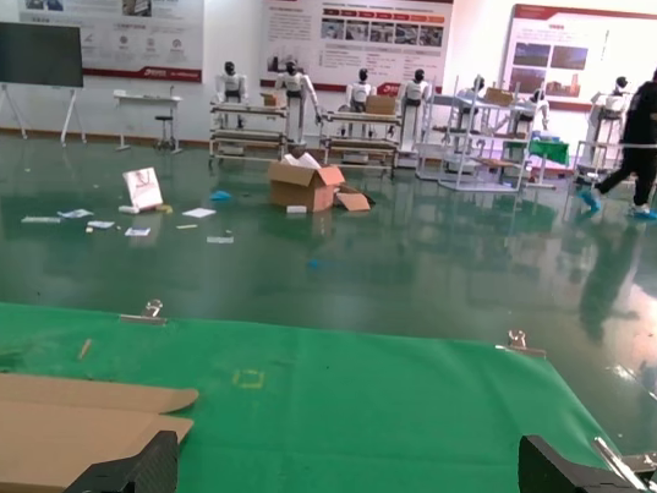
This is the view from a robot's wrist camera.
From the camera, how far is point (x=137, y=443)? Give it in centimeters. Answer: 47.1 centimeters
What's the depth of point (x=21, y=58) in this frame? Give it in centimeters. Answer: 681.2 centimeters
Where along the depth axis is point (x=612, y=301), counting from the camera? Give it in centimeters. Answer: 315.4 centimeters
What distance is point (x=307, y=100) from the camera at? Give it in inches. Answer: 278.7 inches
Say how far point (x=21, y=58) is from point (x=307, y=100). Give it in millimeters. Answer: 4229 millimeters
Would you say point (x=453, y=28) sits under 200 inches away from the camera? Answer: no
